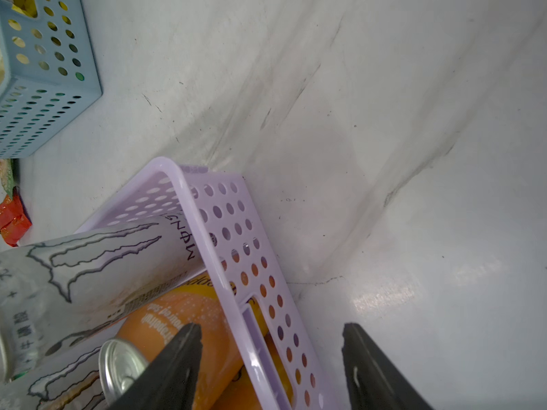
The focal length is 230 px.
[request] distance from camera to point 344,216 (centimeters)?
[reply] 16.9
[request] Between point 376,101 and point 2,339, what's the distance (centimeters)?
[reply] 21.9
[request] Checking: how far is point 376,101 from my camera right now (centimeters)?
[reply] 15.0
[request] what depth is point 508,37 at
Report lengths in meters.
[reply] 0.119
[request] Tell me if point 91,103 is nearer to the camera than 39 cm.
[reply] yep
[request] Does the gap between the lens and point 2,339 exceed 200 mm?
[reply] nope
